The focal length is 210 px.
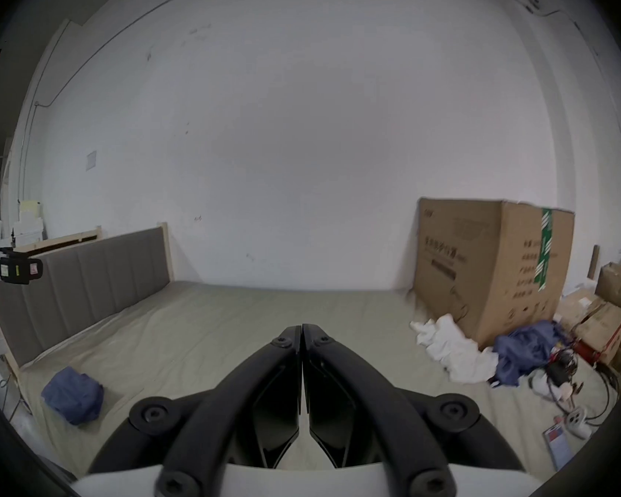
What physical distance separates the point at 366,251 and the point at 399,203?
315mm

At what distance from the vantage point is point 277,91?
938 mm

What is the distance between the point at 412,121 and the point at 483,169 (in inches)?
20.97

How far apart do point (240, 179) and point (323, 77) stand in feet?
2.450

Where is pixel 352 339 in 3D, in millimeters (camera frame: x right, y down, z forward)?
(149, 323, 698)

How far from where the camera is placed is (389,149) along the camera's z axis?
0.964 m

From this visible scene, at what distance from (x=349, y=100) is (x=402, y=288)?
1.073m

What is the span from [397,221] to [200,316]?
1.065m

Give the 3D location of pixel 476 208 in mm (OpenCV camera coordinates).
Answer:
(540, -119, 539)

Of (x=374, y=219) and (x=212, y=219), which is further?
(x=212, y=219)

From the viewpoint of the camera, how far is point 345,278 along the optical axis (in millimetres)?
1134

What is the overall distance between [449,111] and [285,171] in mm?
1021

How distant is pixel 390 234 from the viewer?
106.4cm

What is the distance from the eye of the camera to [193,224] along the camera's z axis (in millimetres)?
1153

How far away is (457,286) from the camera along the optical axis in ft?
2.150

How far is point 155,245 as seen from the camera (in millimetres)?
1053

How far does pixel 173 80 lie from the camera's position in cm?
94.4

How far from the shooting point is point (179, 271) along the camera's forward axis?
4.047ft

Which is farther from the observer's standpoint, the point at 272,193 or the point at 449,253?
the point at 272,193

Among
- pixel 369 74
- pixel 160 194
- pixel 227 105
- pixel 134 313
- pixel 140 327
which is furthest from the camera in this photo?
pixel 160 194

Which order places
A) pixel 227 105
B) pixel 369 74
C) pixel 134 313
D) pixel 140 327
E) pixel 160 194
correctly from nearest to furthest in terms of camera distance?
1. pixel 140 327
2. pixel 134 313
3. pixel 369 74
4. pixel 227 105
5. pixel 160 194

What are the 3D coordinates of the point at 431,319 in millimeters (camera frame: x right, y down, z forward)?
(483, 291, 727)

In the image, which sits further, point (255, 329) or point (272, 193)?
point (272, 193)
